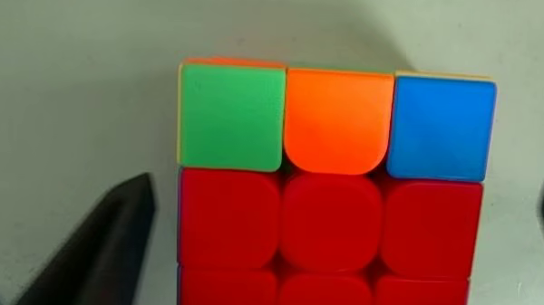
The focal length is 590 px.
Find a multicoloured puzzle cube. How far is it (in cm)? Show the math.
Position in the image: (328, 229)
Endpoints: (179, 205), (479, 218)
Span in the image = √((479 - 179)² + (218 - 205)²) = 300 px
Actual span ≈ 5.3 cm
Depth = focal length · actual span / span in the image = 590 · 5.3 / 300 = 10.4 cm
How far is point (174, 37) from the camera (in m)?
0.149
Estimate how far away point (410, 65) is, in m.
0.153
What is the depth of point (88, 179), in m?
0.156
